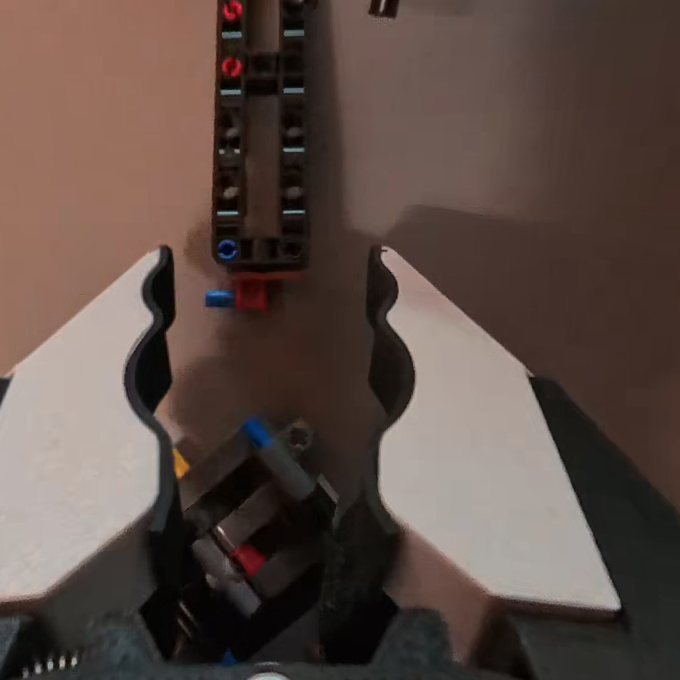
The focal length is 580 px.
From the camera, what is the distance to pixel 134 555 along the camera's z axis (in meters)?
0.068

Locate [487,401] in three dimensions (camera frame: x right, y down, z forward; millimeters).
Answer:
(21, 9, 91)

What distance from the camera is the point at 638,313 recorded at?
165 mm

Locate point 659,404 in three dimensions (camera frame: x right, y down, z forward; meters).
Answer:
(0.083, 0.016, 0.167)

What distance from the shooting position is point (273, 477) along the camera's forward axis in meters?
0.152

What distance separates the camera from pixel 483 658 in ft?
0.228

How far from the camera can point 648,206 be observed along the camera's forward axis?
0.538ft

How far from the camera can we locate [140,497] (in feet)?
0.233

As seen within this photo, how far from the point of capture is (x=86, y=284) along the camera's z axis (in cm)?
15.8

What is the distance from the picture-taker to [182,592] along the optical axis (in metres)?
0.152

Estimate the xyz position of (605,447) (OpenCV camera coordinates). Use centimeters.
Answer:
(3.5, 1.4, 8.5)

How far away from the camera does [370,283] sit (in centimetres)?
12.8
